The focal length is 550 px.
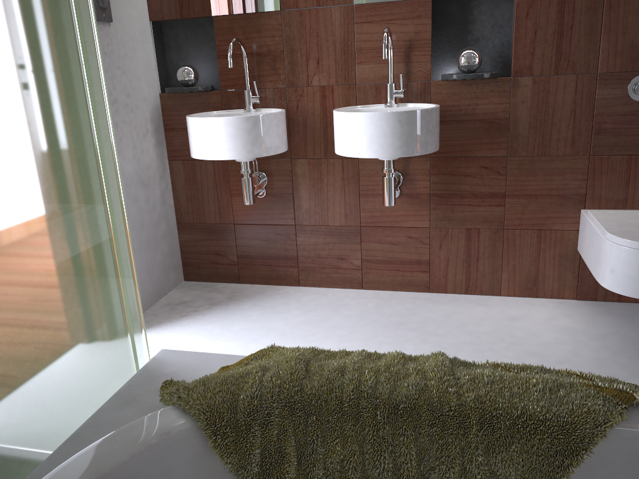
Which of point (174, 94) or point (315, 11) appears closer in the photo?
point (315, 11)

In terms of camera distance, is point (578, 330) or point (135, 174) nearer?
point (578, 330)

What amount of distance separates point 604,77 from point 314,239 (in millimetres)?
1381

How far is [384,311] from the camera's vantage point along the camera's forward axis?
2414mm

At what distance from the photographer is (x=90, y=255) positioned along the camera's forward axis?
1.01 m

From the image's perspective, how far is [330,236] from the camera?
103 inches

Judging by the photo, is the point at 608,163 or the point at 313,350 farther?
the point at 608,163

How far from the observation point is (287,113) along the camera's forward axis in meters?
2.49

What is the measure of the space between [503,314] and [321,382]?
5.20 feet

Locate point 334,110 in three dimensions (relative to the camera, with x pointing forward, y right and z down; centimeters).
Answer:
(215, 6, -50)

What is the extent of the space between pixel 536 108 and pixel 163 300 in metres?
1.88

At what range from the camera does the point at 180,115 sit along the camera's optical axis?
2619mm

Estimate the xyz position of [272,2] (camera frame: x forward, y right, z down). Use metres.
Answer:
(2.35, -0.20, -1.01)

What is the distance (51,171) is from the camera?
2.98ft

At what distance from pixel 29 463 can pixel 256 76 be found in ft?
6.36

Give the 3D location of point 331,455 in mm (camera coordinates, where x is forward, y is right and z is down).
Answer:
(916, 19, 358)

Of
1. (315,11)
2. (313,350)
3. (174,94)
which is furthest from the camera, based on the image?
(174,94)

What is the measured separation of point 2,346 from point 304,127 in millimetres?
1840

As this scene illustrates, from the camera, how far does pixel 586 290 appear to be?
2.39 metres

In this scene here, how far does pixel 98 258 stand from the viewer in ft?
3.38

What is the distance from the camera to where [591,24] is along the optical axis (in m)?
2.10

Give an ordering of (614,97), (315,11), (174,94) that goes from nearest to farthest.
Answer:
(614,97) < (315,11) < (174,94)

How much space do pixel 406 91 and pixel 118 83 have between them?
3.96 ft
